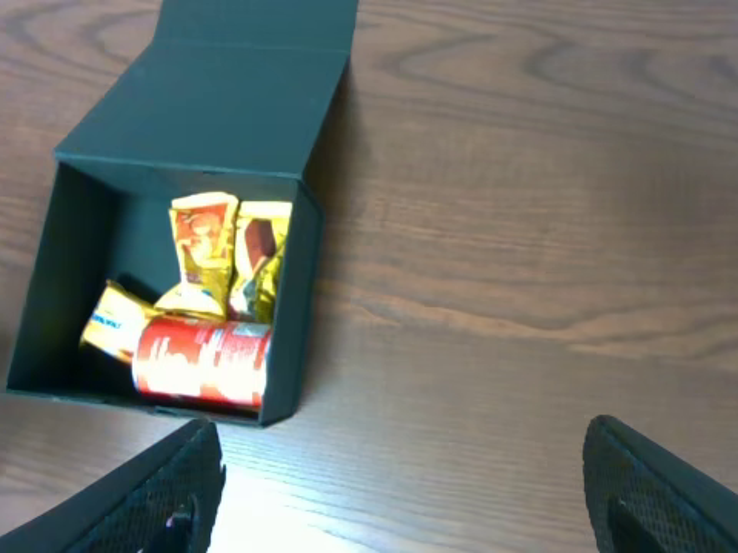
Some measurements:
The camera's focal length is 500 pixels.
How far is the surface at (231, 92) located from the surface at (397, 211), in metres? 0.178 metres
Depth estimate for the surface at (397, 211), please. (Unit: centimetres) 44.4 centimetres
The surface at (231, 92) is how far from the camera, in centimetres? 44.1 centimetres
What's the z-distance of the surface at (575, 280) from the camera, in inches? 16.3 inches
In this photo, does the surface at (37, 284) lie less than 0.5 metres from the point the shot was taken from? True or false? True
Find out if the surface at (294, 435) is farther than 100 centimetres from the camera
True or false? False
